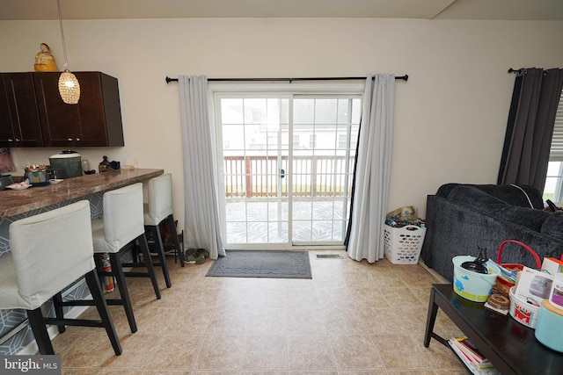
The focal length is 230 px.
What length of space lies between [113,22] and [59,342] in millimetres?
3069

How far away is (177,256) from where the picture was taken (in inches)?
112

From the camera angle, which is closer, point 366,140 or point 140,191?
point 140,191

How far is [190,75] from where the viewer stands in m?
2.61

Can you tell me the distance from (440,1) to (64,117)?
3.94 meters

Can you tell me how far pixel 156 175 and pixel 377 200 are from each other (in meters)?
2.58

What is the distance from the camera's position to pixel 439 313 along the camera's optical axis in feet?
6.32

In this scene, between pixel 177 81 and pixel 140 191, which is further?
pixel 177 81

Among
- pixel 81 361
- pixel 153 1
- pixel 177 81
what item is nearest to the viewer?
pixel 81 361

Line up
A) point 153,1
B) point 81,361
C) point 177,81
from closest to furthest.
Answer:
1. point 81,361
2. point 153,1
3. point 177,81

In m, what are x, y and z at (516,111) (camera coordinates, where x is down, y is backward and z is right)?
(-0.88, -2.64, 2.71)

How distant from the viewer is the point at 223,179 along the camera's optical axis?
292cm

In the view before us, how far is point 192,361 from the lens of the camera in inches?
59.3

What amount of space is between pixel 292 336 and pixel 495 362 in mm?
1148

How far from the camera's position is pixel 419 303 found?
6.72 feet

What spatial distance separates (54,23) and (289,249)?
3.73 metres

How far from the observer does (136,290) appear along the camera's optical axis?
7.34 feet

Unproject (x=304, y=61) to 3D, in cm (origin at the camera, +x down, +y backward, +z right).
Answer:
(-143, -259, 26)

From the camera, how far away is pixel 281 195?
301 centimetres

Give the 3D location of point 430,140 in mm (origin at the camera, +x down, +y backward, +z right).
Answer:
(-563, -2775, 1802)

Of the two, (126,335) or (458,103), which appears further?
(458,103)

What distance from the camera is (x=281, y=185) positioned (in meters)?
2.96

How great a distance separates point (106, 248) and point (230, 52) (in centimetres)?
227
